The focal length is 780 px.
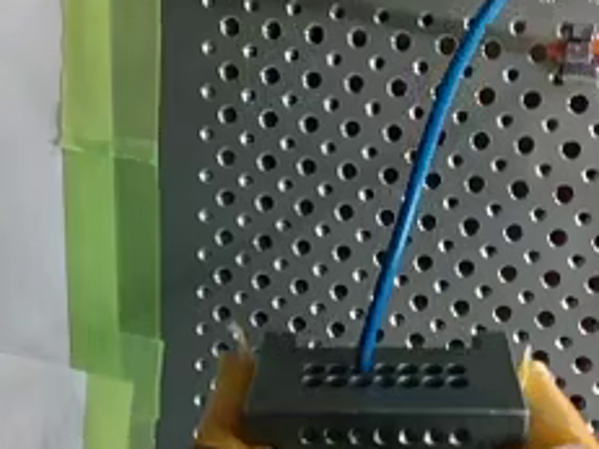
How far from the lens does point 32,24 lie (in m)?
0.399

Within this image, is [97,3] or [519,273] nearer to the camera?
[519,273]

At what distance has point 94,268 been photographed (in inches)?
16.36

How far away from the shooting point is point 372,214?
370mm

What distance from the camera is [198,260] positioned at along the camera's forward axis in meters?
0.399

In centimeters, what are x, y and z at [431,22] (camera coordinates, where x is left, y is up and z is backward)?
(-5.8, 8.9, -34.7)

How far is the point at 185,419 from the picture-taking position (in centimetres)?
41.9

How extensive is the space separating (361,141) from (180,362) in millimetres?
151

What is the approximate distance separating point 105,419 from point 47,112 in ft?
0.538

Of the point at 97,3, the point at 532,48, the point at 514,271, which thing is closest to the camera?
the point at 532,48

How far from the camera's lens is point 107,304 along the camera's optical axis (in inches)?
16.45

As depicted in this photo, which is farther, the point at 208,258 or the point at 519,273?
the point at 208,258

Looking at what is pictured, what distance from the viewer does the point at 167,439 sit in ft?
1.395

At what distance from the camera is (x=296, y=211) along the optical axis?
14.97 inches

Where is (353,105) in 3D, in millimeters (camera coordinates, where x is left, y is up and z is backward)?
(-25, 55, -363)

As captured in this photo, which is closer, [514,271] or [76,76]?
[514,271]

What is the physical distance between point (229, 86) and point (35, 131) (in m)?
0.105

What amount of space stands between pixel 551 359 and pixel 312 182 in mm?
142

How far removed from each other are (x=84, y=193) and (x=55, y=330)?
79 mm

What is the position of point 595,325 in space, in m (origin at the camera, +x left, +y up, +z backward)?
(-0.139, -0.047, -0.355)

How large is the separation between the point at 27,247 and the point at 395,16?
22.4 cm

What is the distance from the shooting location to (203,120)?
0.384 meters

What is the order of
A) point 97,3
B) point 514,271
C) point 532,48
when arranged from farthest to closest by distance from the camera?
point 97,3, point 514,271, point 532,48
